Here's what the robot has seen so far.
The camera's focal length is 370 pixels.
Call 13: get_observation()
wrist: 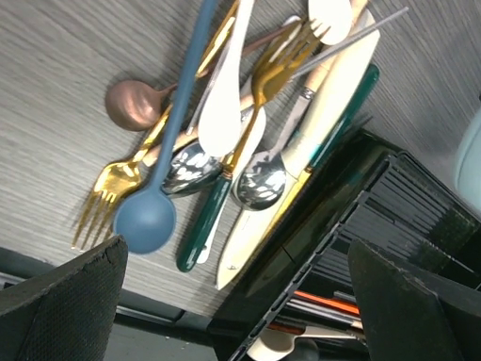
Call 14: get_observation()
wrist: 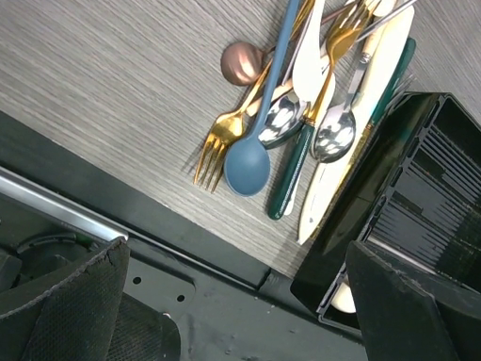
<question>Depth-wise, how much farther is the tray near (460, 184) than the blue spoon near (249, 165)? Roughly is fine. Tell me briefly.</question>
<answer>It's 5 in farther away.</answer>
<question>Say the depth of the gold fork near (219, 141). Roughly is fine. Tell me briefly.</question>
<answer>Estimated at 11 in.</answer>
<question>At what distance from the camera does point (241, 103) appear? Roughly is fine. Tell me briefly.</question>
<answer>Maybe 11 in.</answer>
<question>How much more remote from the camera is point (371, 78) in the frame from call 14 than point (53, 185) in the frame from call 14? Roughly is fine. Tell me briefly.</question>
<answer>Point (371, 78) in the frame from call 14 is farther by 2 in.</answer>
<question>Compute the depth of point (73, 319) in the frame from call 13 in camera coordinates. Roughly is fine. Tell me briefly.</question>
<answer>Depth: 4 in.</answer>
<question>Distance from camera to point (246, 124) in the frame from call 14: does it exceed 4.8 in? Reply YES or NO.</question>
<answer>YES</answer>
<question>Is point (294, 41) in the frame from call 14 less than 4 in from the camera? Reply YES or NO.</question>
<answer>NO</answer>
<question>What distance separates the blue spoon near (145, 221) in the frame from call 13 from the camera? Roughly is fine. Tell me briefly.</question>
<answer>Approximately 9 in.</answer>
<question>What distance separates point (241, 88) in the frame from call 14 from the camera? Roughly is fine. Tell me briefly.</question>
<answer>Estimated at 11 in.</answer>
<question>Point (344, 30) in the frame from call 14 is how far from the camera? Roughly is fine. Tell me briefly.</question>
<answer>It's 11 in away.</answer>
